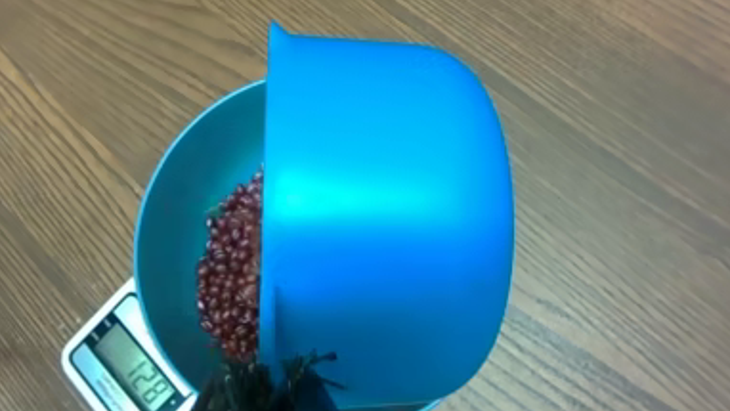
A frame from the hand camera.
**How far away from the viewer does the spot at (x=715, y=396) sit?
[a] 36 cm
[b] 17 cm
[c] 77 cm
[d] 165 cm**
a

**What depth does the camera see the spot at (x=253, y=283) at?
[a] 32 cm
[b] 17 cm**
a

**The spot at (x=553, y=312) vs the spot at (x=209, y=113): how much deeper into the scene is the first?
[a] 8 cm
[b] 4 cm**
a

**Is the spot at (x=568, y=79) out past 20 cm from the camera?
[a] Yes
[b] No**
a

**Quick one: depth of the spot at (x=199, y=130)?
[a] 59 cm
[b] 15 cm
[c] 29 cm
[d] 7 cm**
c

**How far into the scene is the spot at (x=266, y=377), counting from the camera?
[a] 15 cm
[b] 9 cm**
b

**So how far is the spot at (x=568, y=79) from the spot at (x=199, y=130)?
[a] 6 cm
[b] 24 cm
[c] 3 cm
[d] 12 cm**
b

